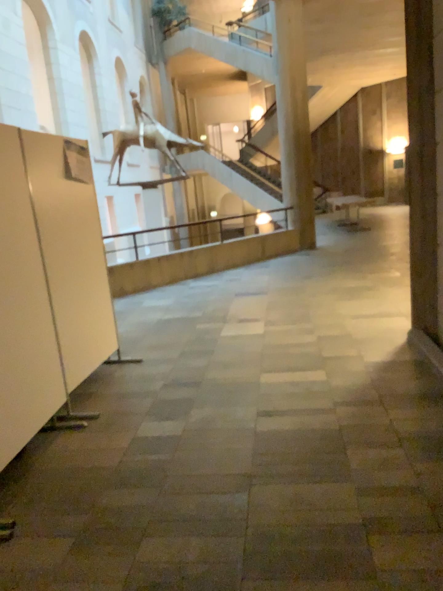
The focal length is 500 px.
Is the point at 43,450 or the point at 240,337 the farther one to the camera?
the point at 240,337

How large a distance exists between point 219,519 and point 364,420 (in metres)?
1.19

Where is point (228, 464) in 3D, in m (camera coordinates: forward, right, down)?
(2.68, 0.03, 0.92)

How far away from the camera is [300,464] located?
261cm

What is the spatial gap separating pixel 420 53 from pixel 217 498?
3558 millimetres

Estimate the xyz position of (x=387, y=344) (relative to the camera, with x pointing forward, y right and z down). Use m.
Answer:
(4.22, 1.40, 0.43)

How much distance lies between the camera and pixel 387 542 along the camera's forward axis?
6.58 ft

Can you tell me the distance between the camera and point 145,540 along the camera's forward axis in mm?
2150

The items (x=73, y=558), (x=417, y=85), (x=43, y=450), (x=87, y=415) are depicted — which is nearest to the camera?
(x=73, y=558)

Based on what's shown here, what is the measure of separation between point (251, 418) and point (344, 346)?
1449mm

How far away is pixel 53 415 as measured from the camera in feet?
11.0

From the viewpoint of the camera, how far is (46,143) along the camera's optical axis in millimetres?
3393

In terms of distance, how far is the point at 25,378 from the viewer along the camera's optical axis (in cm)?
288

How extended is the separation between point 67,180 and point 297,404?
7.67 feet

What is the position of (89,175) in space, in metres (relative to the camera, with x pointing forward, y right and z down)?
(4.28, -1.14, -1.02)

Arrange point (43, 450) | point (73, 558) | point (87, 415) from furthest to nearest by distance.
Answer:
point (87, 415), point (43, 450), point (73, 558)

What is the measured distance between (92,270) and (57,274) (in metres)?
0.68

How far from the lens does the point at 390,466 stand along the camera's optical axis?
2508mm

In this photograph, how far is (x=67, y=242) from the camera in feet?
12.0

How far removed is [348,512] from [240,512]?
0.48 metres

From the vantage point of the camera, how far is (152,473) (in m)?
2.66

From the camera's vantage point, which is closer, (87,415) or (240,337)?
(87,415)
